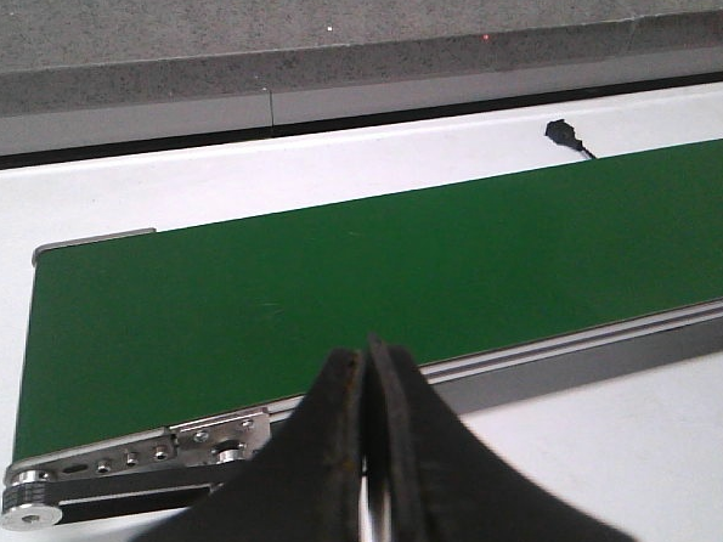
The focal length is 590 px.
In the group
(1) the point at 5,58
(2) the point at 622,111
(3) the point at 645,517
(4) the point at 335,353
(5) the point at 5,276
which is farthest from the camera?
(2) the point at 622,111

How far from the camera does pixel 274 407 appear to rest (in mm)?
332

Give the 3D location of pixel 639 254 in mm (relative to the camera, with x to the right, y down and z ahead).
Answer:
(190, -11, 409)

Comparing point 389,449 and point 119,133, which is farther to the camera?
point 119,133

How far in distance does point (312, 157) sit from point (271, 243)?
0.20 meters

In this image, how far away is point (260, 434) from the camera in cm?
33.8

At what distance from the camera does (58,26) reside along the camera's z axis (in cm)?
54.5

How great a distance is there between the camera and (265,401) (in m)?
0.33

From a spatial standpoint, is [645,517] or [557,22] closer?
[645,517]

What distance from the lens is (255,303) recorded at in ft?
1.23

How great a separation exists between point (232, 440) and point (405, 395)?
261 mm

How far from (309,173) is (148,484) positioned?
1.081ft

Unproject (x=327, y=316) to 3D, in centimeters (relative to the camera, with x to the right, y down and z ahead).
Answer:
(-2.1, 2.8, 37.0)

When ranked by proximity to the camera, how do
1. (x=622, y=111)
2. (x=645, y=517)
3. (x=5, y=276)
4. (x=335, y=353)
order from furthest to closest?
1. (x=622, y=111)
2. (x=5, y=276)
3. (x=645, y=517)
4. (x=335, y=353)

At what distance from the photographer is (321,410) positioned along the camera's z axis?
0.304 feet

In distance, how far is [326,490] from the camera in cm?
6.9

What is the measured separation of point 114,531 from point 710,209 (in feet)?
1.49

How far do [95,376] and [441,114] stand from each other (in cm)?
44.1

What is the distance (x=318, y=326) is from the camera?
365 mm

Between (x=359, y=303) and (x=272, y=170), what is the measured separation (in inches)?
9.37

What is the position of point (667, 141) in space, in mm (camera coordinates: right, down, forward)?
(316, -134, 615)

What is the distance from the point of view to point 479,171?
574 mm

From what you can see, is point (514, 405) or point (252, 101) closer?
point (514, 405)
